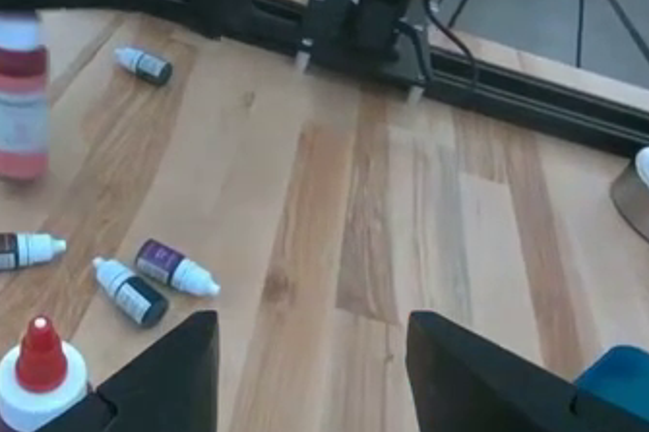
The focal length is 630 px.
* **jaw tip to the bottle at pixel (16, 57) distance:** 274 millimetres
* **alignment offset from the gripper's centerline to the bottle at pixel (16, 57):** left 133 millimetres and up 23 millimetres
